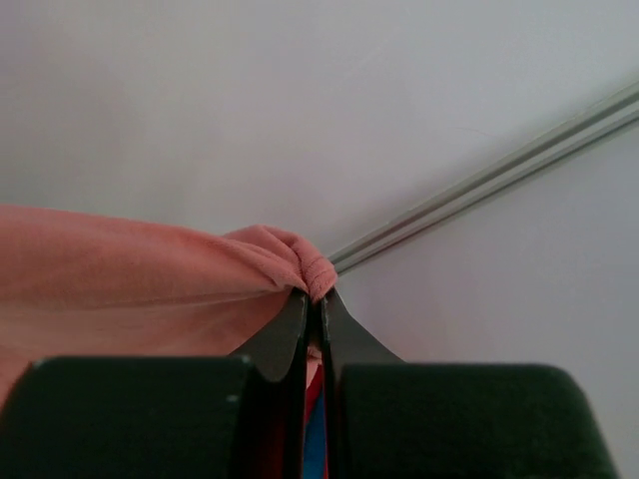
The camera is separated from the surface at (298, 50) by thirty-two centimetres.
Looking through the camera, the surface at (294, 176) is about forty-six centimetres away.
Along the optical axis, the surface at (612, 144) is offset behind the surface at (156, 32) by twelve centimetres.
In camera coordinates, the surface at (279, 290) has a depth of fourteen centimetres.
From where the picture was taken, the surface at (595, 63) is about thirty-six centimetres away.
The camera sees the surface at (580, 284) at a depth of forty-one centimetres.
